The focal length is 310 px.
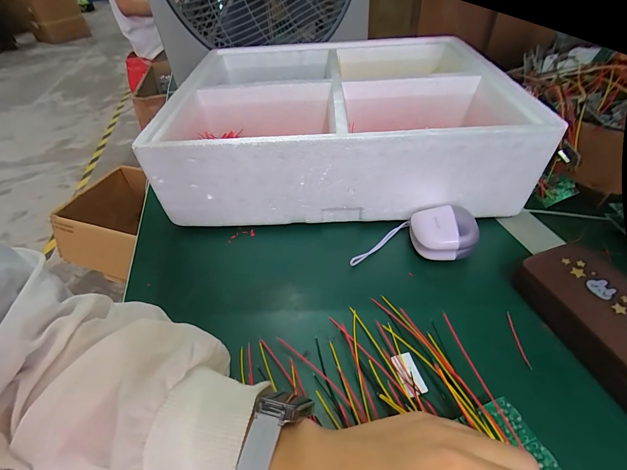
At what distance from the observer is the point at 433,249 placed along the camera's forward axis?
29.5 cm

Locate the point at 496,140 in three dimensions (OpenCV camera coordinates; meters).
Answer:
(0.162, -0.084, 0.274)

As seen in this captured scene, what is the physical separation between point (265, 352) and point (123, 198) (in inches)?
50.88

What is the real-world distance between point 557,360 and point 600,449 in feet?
0.182

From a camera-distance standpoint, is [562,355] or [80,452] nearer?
[80,452]

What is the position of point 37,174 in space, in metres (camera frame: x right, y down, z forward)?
(-1.655, -0.364, 1.856)

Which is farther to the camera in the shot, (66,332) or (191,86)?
(191,86)

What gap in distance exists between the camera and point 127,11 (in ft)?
4.857

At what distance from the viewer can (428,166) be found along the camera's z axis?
29.5cm

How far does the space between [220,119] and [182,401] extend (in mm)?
361

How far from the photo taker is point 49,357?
189 mm

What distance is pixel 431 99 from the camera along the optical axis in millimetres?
406

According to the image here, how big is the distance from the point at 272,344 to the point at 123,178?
1.303m

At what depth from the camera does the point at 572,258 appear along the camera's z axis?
255mm

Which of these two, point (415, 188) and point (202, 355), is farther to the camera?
point (415, 188)

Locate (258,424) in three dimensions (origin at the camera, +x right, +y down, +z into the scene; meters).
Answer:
(-0.029, 0.099, 0.162)

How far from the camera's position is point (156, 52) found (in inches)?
58.21

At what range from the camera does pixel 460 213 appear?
304 mm

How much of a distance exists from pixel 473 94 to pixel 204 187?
1.154 ft

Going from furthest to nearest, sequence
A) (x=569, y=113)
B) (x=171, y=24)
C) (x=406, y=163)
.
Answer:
(x=171, y=24) → (x=569, y=113) → (x=406, y=163)

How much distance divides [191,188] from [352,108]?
0.235m

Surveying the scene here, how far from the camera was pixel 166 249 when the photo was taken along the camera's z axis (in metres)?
0.353

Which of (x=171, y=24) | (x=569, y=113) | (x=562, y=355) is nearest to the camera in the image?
(x=562, y=355)
